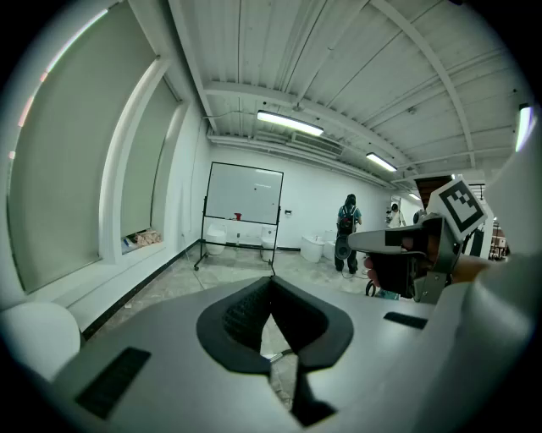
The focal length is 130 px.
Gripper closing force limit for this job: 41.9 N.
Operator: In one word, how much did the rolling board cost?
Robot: Unknown
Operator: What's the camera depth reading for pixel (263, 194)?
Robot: ~2.23 meters
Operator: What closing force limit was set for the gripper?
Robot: The closing force limit is 41.9 N.
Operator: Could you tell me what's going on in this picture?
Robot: A wide fisheye view past dark gripper jaws shows a white room with a board on a wheeled stand, covered windows, and a person standing toward the back.
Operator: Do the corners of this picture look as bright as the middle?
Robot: No, the corners fade to black around a round fisheye view.
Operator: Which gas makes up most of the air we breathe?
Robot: Nitrogen
